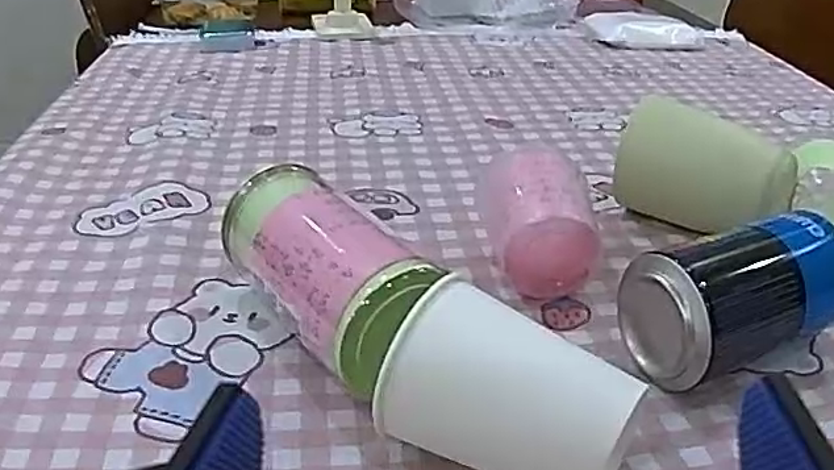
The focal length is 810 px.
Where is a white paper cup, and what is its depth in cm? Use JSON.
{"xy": [505, 390], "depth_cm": 28.3}
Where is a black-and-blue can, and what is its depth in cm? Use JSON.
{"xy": [732, 296], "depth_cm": 34.4}
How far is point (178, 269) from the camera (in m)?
0.442
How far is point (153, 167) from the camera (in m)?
0.571
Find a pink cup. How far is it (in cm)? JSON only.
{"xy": [541, 220], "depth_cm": 42.0}
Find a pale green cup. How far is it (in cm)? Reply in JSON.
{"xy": [704, 162], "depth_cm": 49.1}
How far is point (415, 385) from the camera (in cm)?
28.9
